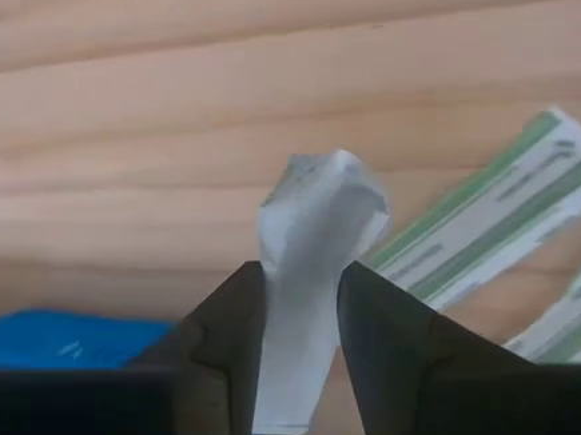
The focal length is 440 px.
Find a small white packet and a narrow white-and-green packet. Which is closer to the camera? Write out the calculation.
Small white packet: at (323, 219), depth ≈ 10.6 cm
Narrow white-and-green packet: at (554, 175), depth ≈ 14.2 cm
Compare the depths: 10.6 < 14.2
Closer: small white packet
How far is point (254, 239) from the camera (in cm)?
17.9
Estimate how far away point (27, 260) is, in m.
0.219
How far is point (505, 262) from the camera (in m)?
0.151
